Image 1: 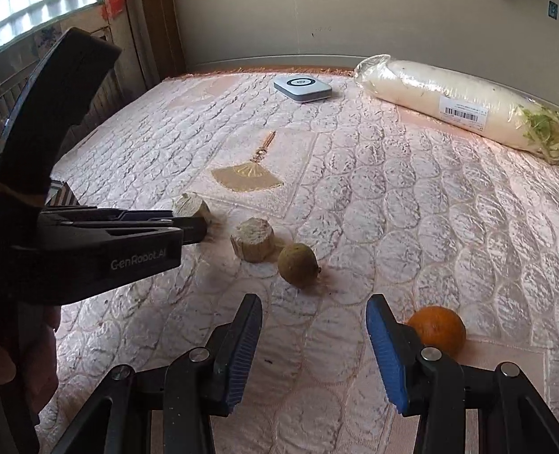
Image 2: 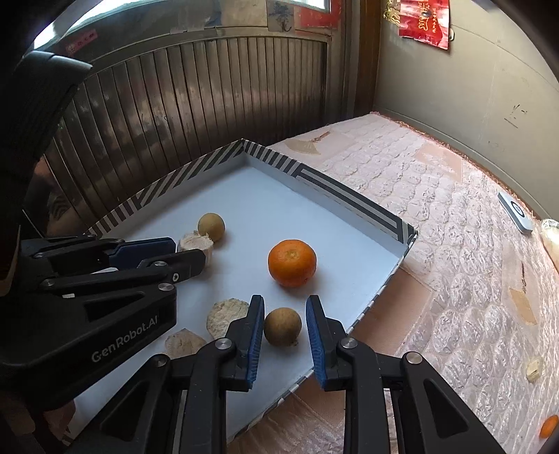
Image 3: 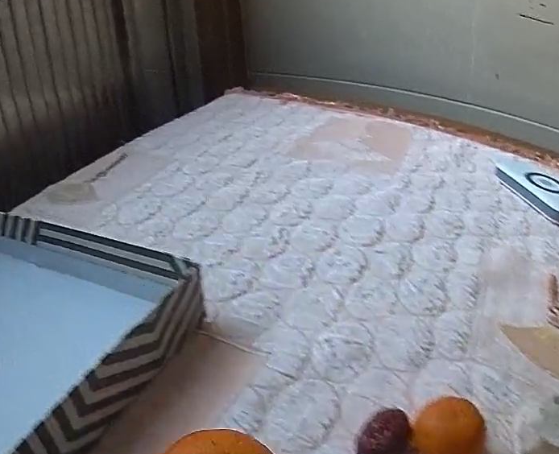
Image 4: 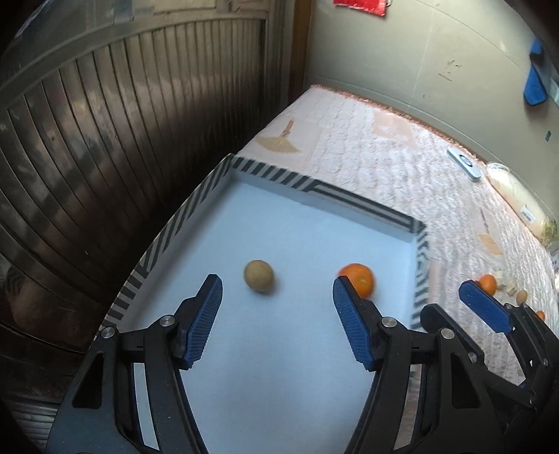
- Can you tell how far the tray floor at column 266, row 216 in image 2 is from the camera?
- 20.4 cm
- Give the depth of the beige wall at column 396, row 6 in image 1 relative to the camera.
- 43.8 cm
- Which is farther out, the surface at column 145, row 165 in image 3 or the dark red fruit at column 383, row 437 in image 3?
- The surface at column 145, row 165 in image 3
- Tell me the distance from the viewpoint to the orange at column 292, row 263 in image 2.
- 14.0 cm
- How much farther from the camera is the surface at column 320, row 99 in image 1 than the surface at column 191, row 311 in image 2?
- 20.9 cm
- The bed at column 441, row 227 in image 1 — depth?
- 17.8 cm
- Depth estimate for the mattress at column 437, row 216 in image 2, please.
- 20.6 cm
